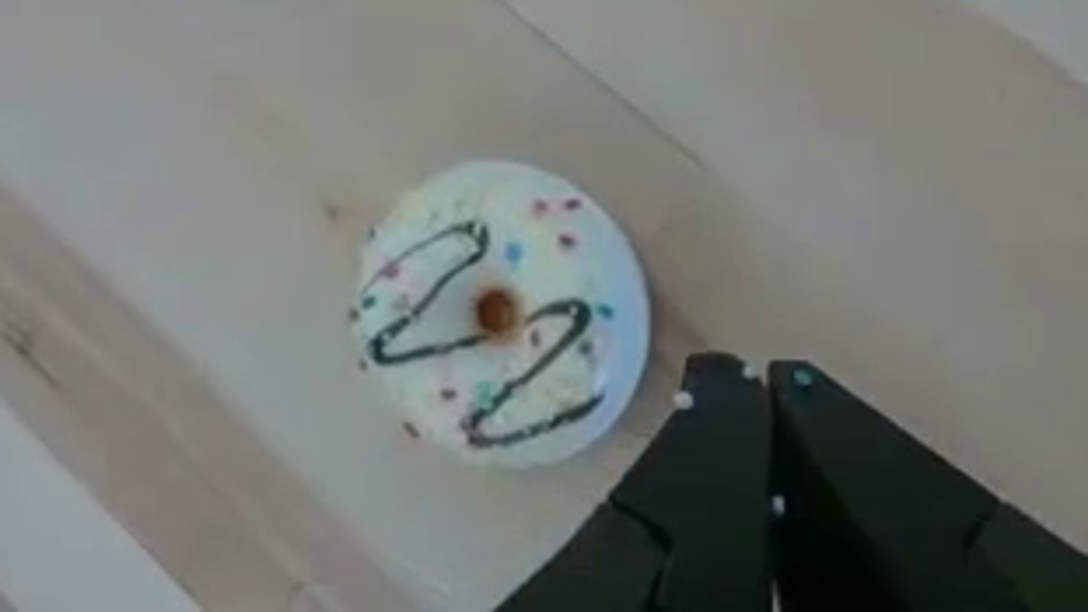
Q1. Width of the beige mini donut near <498, 319> please. Answer in cm. Roughly is fine. Don't use digits.
A1. Five centimetres

Q2. Along the viewing direction, how far away is the beige mini donut near <498, 319> (cm)? Roughly is fine. Don't use digits.
A2. Eighteen centimetres

